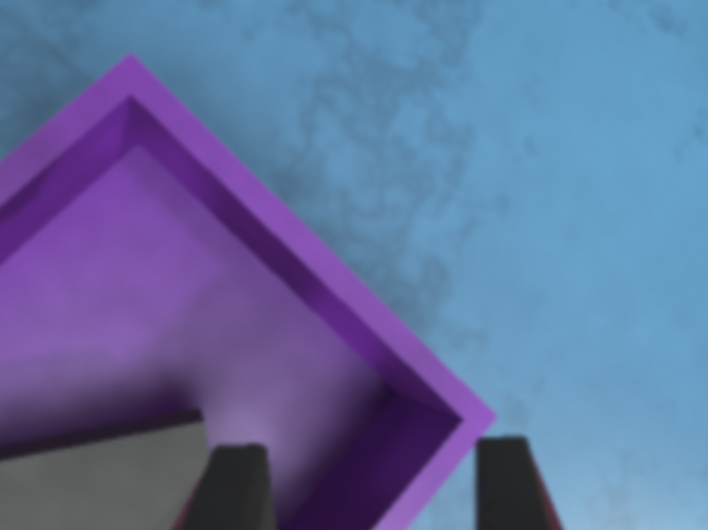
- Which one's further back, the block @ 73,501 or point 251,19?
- point 251,19
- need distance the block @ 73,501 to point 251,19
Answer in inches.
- 6 inches
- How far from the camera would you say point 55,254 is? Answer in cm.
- 21 centimetres
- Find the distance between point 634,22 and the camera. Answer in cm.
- 26 centimetres
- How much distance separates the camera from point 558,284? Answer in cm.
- 25 centimetres
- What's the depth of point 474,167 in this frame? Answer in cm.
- 24 centimetres
